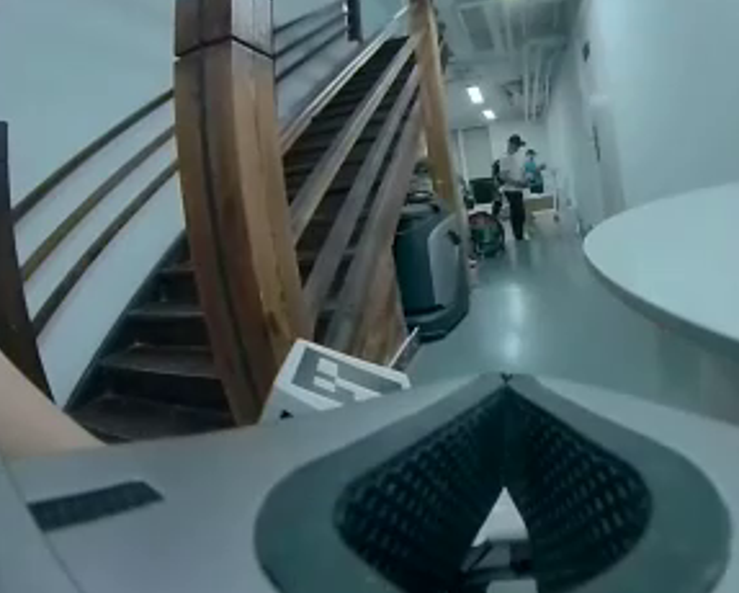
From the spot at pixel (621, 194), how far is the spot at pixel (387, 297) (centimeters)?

About 189.4cm

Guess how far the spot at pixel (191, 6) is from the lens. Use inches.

About 27.7in

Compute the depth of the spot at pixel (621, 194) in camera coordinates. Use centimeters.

About 232.9cm

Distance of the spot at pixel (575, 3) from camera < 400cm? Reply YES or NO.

YES

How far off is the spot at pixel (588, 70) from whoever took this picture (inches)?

About 102.4in

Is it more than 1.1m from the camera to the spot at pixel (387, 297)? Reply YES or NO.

YES

